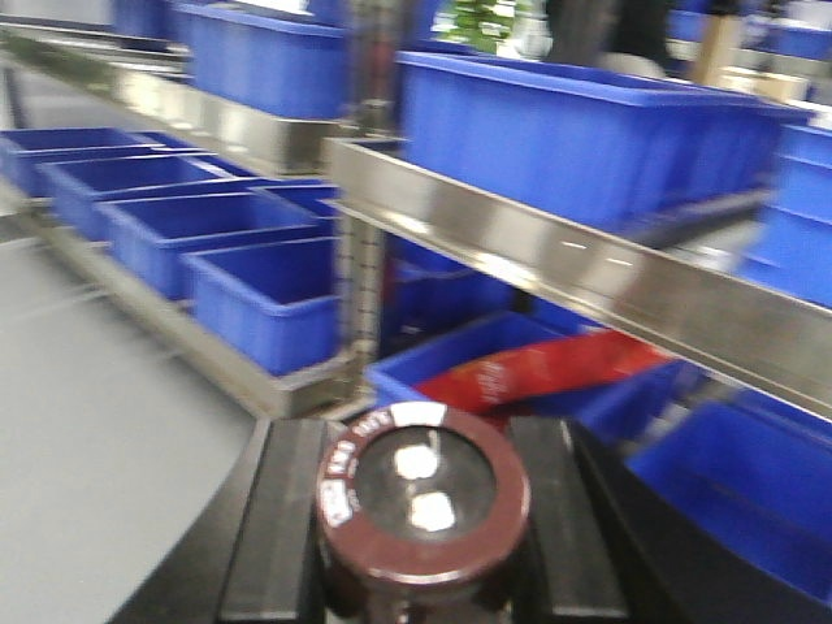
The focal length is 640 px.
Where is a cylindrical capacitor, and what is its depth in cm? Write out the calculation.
Position in the image: (423, 486)
Edges: (317, 512), (527, 512)
Size in pixels = 527 - 317 = 210 px
True size ~ 3.0 cm
Depth = focal length * true size / size in pixels = 640 * 3.0 / 210 = 9.1 cm
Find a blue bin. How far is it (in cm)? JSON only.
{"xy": [258, 311], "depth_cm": 127.3}
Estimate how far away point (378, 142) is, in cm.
100.3
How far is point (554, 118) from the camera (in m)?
0.764
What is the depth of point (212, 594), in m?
0.076
